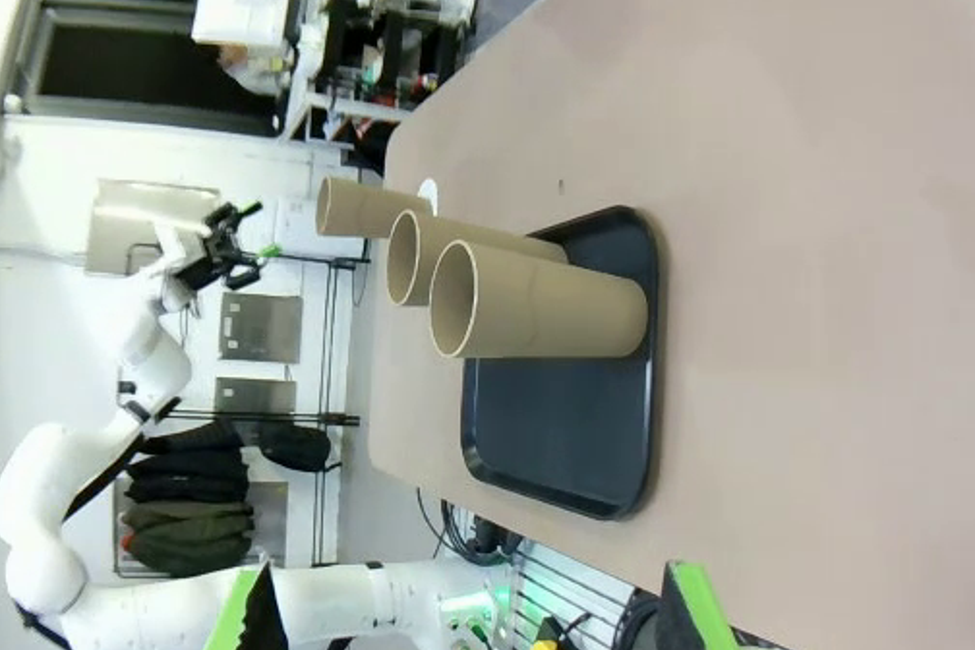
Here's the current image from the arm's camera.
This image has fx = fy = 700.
1. Does the cup seen at 502,306 fit in 48 millimetres of space side to side? Answer yes or no.
No.
2. Of the two, the tray seen at 558,432 and the cup seen at 502,306, which one is farther back?
The tray.
3. Please estimate the real-world length of the cup seen at 502,306, taking its longest visible dimension. Roughly is fine. Say it as you would aloud.
One hundred seventy-one millimetres.
